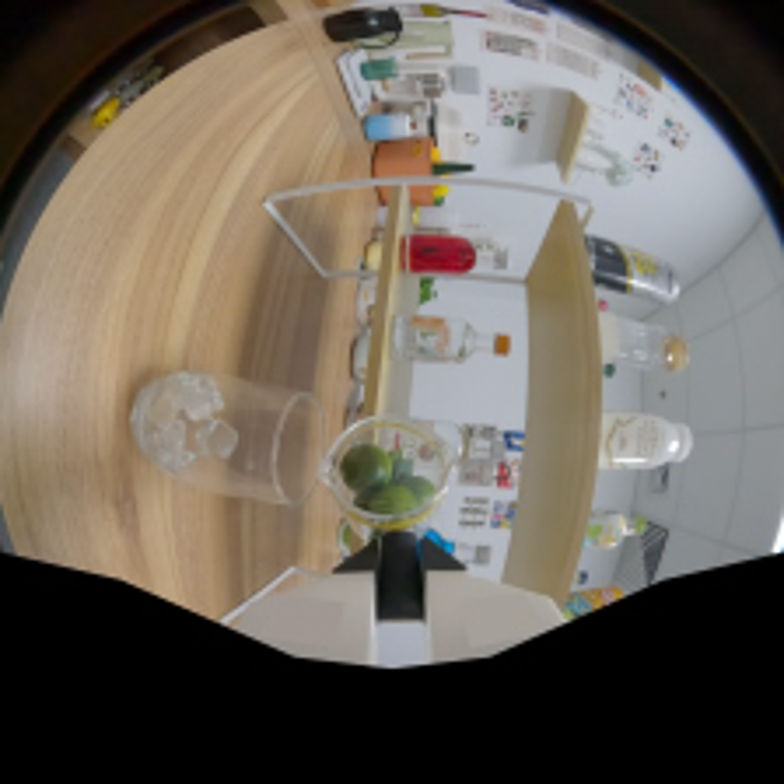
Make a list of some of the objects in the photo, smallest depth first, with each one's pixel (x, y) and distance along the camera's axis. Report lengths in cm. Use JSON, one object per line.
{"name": "ice cube", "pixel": [218, 439], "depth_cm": 13.2}
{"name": "clear glass with ice", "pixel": [208, 432], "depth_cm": 13.3}
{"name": "ice cube", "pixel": [201, 400], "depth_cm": 14.1}
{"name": "white bottle", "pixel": [607, 530], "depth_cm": 19.4}
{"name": "clear bottle with cork", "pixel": [414, 337], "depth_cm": 23.6}
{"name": "wooden shelf", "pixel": [386, 383], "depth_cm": 24.2}
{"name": "wooden shelf", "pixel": [565, 362], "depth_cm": 24.9}
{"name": "red bottle", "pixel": [421, 253], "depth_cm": 25.3}
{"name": "terracotta pot", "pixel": [400, 159], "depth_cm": 58.3}

